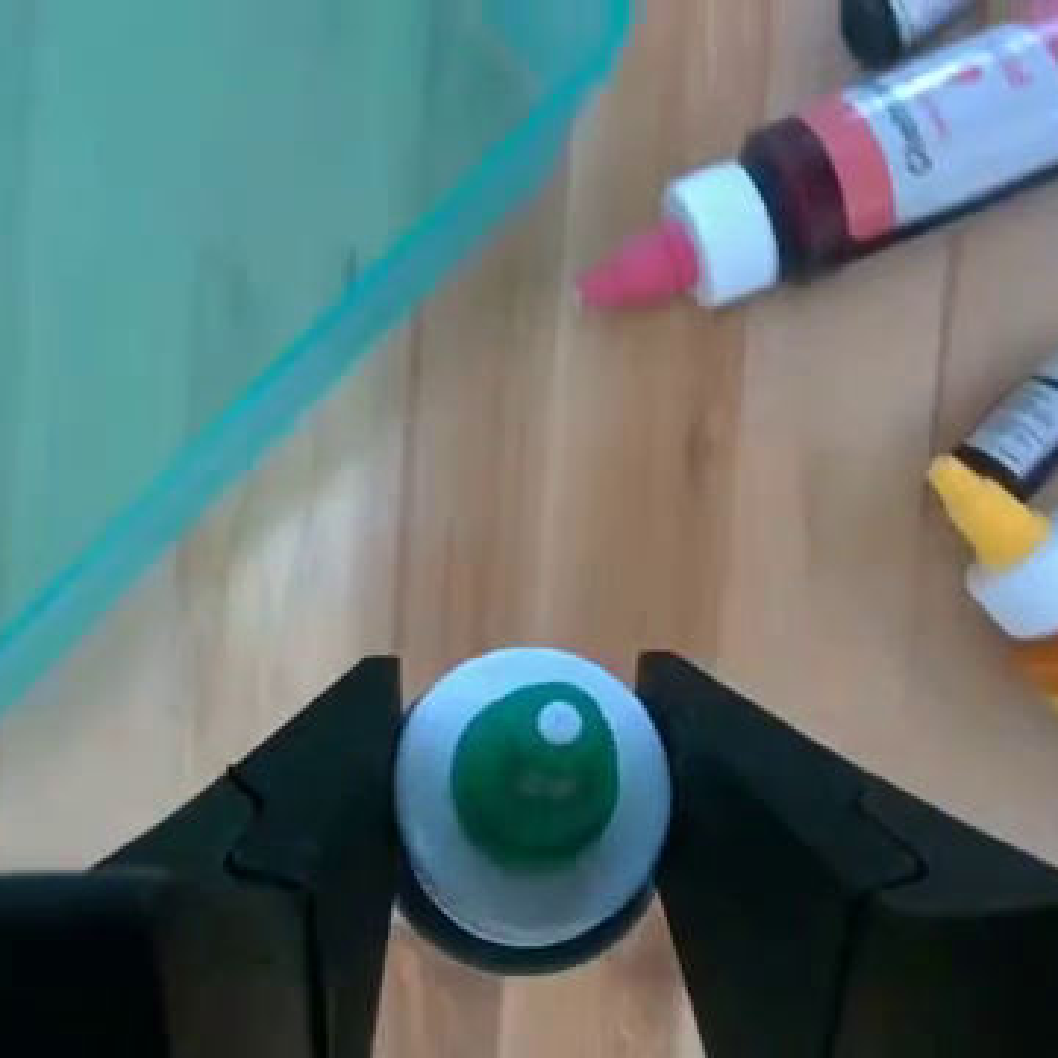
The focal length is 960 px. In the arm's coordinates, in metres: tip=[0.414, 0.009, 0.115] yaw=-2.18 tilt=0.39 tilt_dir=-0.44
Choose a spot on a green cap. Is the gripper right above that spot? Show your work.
Green cap: at (536, 750)
Going straight down, the gripper lands at: (528, 703)
Offset right in the image ≈ 0.000 m
Offset up in the image ≈ 0.000 m
Image right, in the arm's axes = (cos(yaw), sin(yaw)) = (cos(-2.18), sin(-2.18)) = (-0.572, -0.820)
Image up, in the arm's axes = (-sin(yaw), cos(yaw)) = (0.820, -0.572)
Move = offset right · image right + offset up · image up = 0.000 · (-0.572, -0.820) + 0.000 · (0.820, -0.572) = (0.000, 0.000) m
Target = tip + move = (0.414, 0.009) + (0.000, 0.000) = (0.414, 0.009) m
Length of the move = √(0.000² + 0.000²) = 0.000 m
Lined up (within 0.02 m)? 0.000 < 0.02, so yes
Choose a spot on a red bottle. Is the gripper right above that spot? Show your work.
Red bottle: at (1027, 101)
Going straight down, the gripper lands at: (528, 703)
Offset right in the image ≈ 0.099 m
Offset up in the image ≈ 0.106 m
Image right, in the arm's axes = (cos(yaw), sin(yaw)) = (cos(-2.18), sin(-2.18)) = (-0.572, -0.820)
Image up, in the arm's axes = (-sin(yaw), cos(yaw)) = (0.820, -0.572)
Move = offset right · image right + offset up · image up = 0.099 · (-0.572, -0.820) + 0.106 · (0.820, -0.572) = (0.030, -0.142) m
Target = tip + move = (0.414, 0.009) + (0.030, -0.142) = (0.444, -0.133) m
Length of the move = √(0.030² + (-0.142)²) = 0.145 m
Lined up (within 0.02 m)? 0.145 ≥ 0.02, so no
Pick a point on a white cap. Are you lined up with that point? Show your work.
White cap: at (712, 201)
Going straight down, the gripper lands at: (528, 703)
Offset right in the image ≈ 0.040 m
Offset up in the image ≈ 0.090 m
Image right, in the arm's axes = (cos(yaw), sin(yaw)) = (cos(-2.18), sin(-2.18)) = (-0.572, -0.820)
Image up, in the arm's axes = (-sin(yaw), cos(yaw)) = (0.820, -0.572)
Move = offset right · image right + offset up · image up = 0.040 · (-0.572, -0.820) + 0.090 · (0.820, -0.572) = (0.051, -0.084) m
Target = tip + move = (0.414, 0.009) + (0.051, -0.084) = (0.465, -0.075) m
Length of the move = √(0.051² + (-0.084)²) = 0.098 m
Lined up (within 0.02 m)? 0.098 ≥ 0.02, so no
